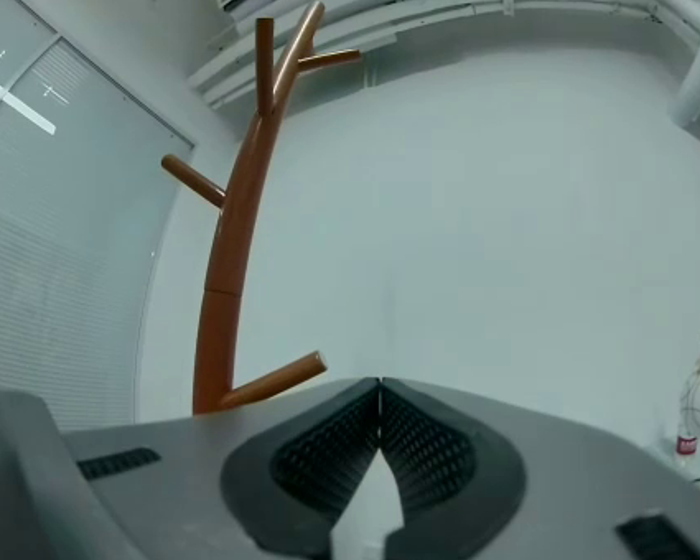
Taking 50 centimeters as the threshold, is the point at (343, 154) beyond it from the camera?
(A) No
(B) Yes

B

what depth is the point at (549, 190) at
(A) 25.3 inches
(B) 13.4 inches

A

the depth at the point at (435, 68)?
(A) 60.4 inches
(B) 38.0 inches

B

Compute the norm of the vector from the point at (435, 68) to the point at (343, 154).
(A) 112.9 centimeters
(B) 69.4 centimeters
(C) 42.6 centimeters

B

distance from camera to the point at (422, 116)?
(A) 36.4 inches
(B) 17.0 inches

A

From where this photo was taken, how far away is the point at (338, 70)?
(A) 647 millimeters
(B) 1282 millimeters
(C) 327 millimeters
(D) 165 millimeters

B

